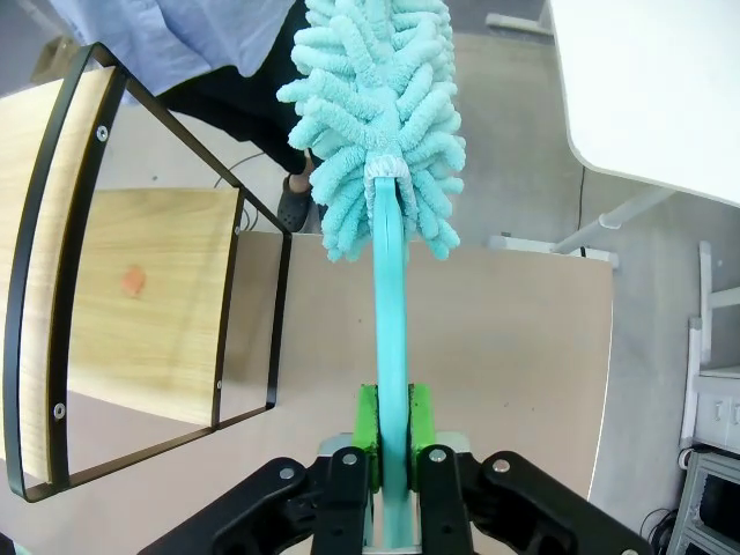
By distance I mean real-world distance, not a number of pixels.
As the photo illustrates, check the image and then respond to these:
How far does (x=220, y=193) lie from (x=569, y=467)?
18.91 inches

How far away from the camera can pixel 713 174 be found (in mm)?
462

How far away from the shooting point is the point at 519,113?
1397mm

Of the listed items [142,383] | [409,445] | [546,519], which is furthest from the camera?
[142,383]

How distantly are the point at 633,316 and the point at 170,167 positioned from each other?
71.93 inches

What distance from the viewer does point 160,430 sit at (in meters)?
0.47

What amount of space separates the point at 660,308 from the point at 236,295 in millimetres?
1447

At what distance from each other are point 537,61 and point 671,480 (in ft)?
5.69

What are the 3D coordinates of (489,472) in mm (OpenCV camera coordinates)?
(30, 46, 93)

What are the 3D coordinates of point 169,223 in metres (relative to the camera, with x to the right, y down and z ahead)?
(-0.174, -0.055, 0.333)

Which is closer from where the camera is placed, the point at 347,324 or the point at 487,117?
the point at 347,324

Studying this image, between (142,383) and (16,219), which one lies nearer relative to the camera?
(16,219)

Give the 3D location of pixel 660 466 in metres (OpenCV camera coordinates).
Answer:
(1.086, 0.668, 1.176)

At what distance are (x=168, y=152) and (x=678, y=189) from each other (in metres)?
1.67

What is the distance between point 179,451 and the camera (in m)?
0.47

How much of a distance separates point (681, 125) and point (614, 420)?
109.8cm

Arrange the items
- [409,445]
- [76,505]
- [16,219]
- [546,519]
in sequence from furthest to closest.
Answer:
[76,505]
[16,219]
[409,445]
[546,519]

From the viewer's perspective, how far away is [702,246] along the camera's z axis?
1.26m

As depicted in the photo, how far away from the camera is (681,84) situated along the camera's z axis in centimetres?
48.3

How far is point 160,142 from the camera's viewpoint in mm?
1504

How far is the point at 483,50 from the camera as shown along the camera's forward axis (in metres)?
1.45

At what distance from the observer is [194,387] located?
0.31 meters
